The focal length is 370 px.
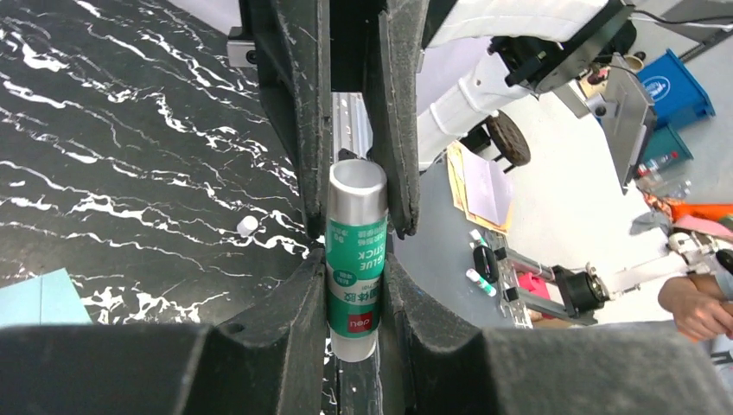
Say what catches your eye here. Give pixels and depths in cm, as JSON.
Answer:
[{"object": "green-and-white glue stick", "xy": [356, 251], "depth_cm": 11.1}, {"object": "small white cap", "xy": [248, 226], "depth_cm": 48.7}]

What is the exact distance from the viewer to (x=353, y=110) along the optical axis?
0.816m

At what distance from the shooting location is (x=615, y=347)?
1.27 inches

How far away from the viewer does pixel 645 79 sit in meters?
2.267

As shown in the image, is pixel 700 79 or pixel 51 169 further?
pixel 700 79

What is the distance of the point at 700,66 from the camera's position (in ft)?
7.610

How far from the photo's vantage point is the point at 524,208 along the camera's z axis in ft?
8.436

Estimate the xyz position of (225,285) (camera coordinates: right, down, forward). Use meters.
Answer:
(-0.160, 0.089, 0.443)

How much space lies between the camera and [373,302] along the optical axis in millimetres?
125

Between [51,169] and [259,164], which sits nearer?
[51,169]

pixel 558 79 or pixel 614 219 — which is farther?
pixel 614 219

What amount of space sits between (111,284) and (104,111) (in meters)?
0.216

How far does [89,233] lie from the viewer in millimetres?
375

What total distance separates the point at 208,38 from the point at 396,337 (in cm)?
68.3

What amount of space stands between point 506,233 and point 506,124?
1103mm

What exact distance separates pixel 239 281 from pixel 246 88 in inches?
13.43

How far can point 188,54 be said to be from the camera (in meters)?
0.576

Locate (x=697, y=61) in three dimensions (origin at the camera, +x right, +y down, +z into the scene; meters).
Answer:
(2.131, -0.943, 2.333)
